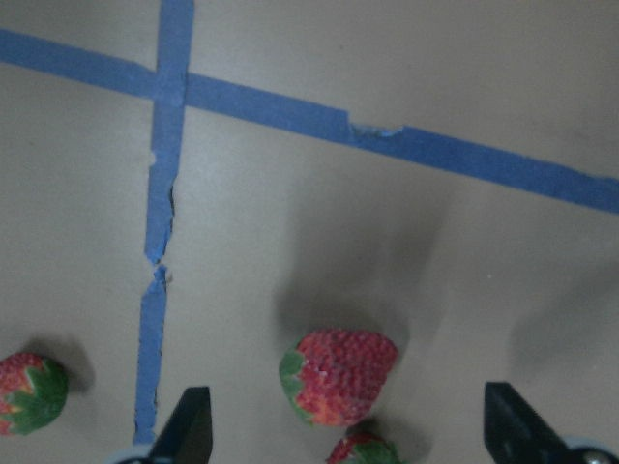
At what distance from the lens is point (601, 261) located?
0.446 ft

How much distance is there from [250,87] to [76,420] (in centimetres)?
17.1

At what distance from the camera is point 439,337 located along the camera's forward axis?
0.156 metres

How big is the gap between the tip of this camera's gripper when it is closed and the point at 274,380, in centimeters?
3.1

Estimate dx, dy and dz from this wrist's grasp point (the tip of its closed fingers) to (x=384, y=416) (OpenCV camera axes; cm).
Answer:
(1.6, 1.4, 1.5)

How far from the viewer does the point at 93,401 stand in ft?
0.644

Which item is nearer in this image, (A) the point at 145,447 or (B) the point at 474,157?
(B) the point at 474,157

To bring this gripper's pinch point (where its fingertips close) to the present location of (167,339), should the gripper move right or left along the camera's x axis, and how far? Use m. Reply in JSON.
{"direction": "left", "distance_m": 0.068}

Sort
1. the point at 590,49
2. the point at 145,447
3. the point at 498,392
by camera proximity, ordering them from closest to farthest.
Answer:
the point at 590,49 < the point at 498,392 < the point at 145,447

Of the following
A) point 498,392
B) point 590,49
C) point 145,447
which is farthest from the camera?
point 145,447

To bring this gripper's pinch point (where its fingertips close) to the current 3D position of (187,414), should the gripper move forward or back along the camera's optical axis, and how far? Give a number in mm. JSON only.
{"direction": "back", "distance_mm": 33}

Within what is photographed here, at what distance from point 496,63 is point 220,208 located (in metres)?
0.092

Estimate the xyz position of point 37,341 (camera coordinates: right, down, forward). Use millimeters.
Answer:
(-114, 45, 186)

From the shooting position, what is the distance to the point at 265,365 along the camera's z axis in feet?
0.569

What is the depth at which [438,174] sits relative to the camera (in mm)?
133

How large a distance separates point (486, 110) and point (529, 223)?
37 mm

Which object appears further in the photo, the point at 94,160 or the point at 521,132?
the point at 94,160

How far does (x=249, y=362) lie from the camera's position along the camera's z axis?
174 mm

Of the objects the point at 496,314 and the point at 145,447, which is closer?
the point at 496,314

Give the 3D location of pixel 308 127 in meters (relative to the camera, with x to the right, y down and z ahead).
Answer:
(-0.001, -0.031, 0.133)

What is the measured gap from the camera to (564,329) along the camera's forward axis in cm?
14.7

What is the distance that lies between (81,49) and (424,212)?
114mm

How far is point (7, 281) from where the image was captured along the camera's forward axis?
0.175 m

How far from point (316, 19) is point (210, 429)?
0.129m

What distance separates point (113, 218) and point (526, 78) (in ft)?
0.446

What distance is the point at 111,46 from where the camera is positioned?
132 millimetres

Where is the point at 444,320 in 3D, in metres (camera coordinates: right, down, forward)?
(0.045, 0.030, 0.153)
